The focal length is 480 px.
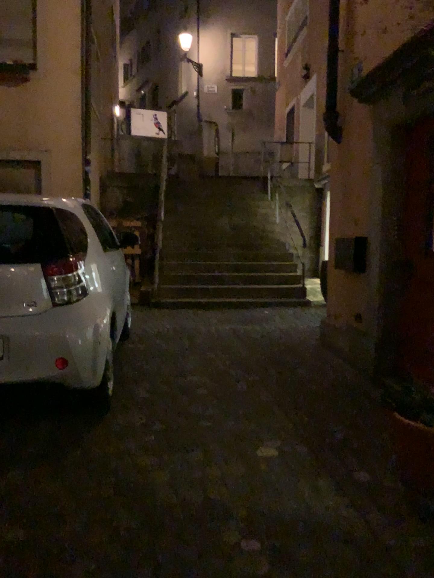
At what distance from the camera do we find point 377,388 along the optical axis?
355 centimetres

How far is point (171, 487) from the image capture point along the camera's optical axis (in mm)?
2355

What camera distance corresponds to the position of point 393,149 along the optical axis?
374cm

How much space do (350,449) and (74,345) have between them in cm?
168

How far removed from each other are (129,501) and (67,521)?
0.92 feet

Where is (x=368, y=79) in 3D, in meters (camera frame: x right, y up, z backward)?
(0.73, 0.98, -2.31)

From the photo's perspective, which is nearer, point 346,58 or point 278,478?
point 278,478

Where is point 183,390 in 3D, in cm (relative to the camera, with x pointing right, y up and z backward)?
(-25, -81, -361)

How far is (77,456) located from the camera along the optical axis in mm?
2658

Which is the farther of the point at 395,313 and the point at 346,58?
the point at 346,58

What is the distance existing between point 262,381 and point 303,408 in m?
0.58

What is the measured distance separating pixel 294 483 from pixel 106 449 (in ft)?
3.49

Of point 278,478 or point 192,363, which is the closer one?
point 278,478

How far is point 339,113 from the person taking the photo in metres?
4.50

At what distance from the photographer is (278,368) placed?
414 centimetres

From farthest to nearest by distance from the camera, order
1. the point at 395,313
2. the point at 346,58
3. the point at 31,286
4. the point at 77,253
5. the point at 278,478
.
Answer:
the point at 346,58, the point at 395,313, the point at 77,253, the point at 31,286, the point at 278,478

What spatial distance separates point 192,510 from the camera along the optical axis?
2.18 meters

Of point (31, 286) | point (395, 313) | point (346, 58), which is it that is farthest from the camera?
point (346, 58)

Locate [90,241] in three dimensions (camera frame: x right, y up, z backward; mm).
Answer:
(-851, 278, -3266)

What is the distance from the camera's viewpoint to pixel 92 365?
289 centimetres

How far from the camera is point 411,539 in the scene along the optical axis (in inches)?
77.6

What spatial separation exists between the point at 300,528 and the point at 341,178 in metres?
3.28

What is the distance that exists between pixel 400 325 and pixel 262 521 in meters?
2.17
